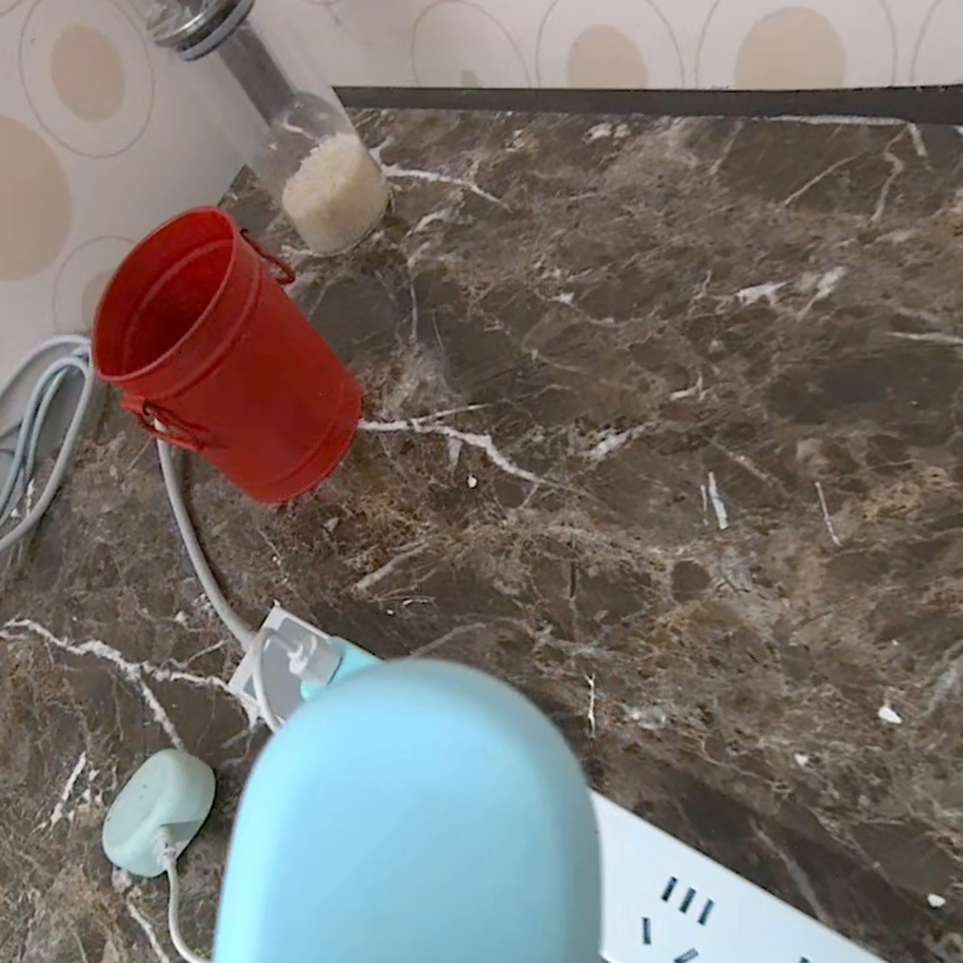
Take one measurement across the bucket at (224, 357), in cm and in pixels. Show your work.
Physical size ≈ 14.9 cm
Edge pixels: (120, 267), (344, 457)
Size in pixels = √((344 − 120)² + (457 − 267)²) = 294 px
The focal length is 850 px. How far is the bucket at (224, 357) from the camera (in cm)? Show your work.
Depth = focal length × physical size ÷ size in pixels = 850 × 14.9 ÷ 294 = 43.1 cm
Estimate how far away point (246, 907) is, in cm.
8.4
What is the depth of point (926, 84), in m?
0.409
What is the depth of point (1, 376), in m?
0.666
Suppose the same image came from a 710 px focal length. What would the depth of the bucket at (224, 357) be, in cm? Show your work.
Depth = focal length × physical size ÷ size in pixels = 710 × 14.9 ÷ 294 = 36.0 cm
